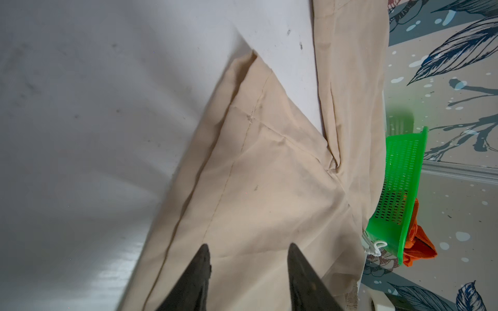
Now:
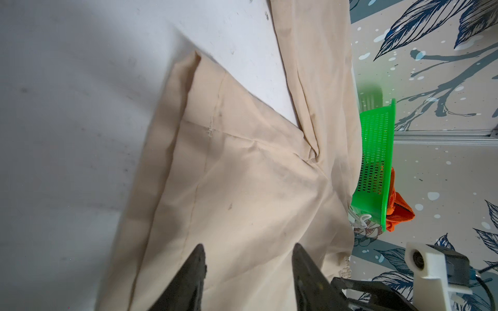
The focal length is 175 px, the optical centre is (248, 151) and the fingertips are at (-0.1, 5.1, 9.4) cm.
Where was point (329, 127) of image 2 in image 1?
[353, 141]
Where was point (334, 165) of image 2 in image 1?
[353, 182]
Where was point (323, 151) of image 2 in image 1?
[344, 162]
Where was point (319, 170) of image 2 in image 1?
[337, 182]
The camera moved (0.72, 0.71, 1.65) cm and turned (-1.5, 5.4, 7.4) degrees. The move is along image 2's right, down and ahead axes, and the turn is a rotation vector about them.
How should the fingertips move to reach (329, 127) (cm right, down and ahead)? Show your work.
Same point in image 1: (353, 141)
Lens distortion: small
With the camera's turn undone = (353, 141) rotated by (1.5, -5.4, -7.4) degrees = (330, 125)
Shift in y = 125 - 127 = -2 px, too small to triangulate
Depth ~ 26.4 cm
Right of the camera = (x - centre x) * depth / focal length = (329 - 248) * 26.4 / 175 = 12.2 cm
Down from the camera = (y - centre y) * depth / focal length = (127 - 151) * 26.4 / 175 = -3.6 cm
Offset = (right, down, depth) - fingertips = (12.2, -3.6, 26.4) - (-0.1, 5.1, 9.4) = (12.3, -8.7, 17.0) cm
Between the fingers? no
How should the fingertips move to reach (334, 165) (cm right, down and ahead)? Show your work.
Same point in image 1: (353, 182)
Lens distortion: small
With the camera's turn undone = (353, 182) rotated by (1.5, -5.4, -7.4) degrees = (334, 164)
Shift in y = 164 - 165 = -1 px, too small to triangulate
Depth ~ 30.7 cm
Right of the camera ~ 15.1 cm
Down from the camera ~ 2.3 cm
Offset = (right, down, depth) - fingertips = (15.1, 2.3, 30.7) - (-0.1, 5.1, 9.4) = (15.2, -2.8, 21.3) cm
Between the fingers? no
